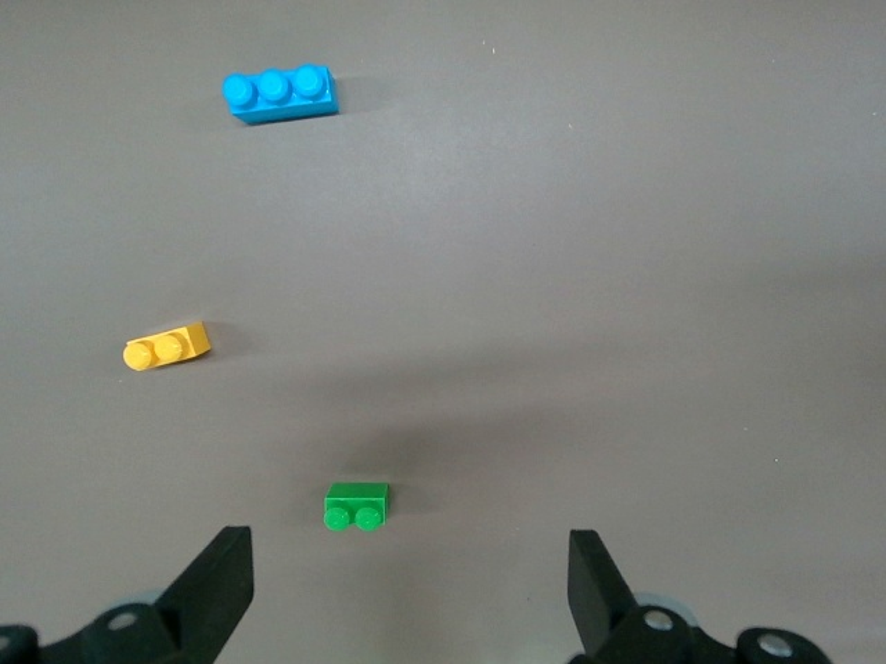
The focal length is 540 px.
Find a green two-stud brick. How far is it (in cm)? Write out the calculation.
Location: (352, 504)
Edge pixels: (324, 506), (388, 506)
Size in pixels = 388 - 324 = 64 px
True size ≈ 6.5 cm
Depth = focal length * true size / size in pixels = 540 * 6.5 / 64 = 54.8 cm
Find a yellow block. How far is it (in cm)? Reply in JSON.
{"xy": [180, 345], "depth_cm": 51.8}
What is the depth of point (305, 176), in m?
0.536
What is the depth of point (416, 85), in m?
0.522
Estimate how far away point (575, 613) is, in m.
0.164
